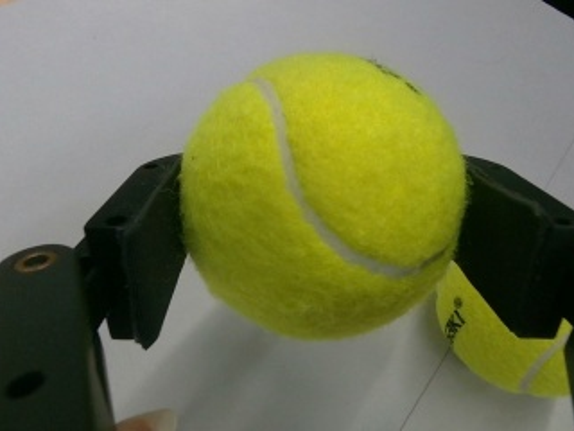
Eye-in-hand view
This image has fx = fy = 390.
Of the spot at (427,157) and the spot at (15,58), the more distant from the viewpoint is the spot at (15,58).
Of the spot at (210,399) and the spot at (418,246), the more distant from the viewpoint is the spot at (210,399).
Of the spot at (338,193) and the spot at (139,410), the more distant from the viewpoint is the spot at (139,410).
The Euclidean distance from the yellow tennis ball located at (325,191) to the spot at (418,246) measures 1 in.
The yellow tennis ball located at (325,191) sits 3 in from the camera.
